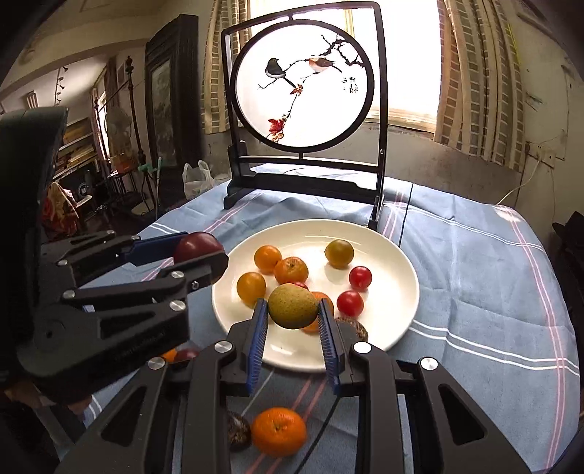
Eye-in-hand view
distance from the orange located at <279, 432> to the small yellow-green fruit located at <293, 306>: 10.8 cm
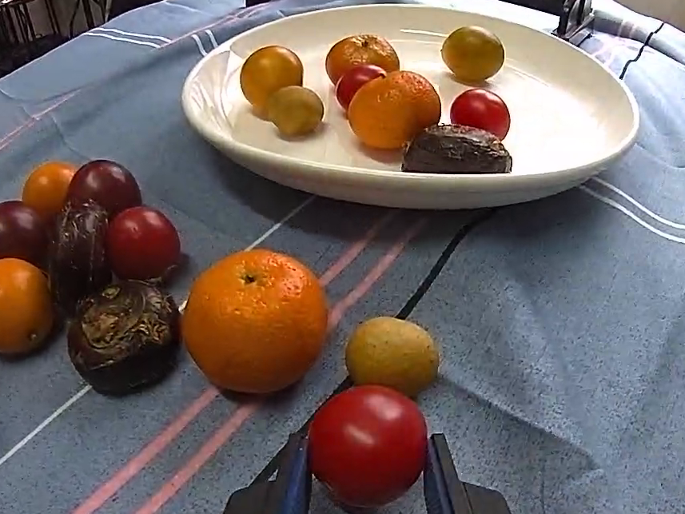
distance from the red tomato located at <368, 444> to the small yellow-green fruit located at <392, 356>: 3.7 cm
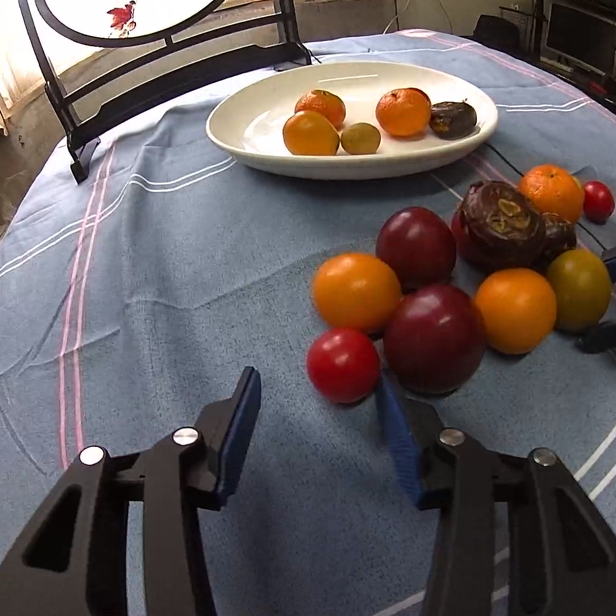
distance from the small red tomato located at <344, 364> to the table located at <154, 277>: 12.3 cm
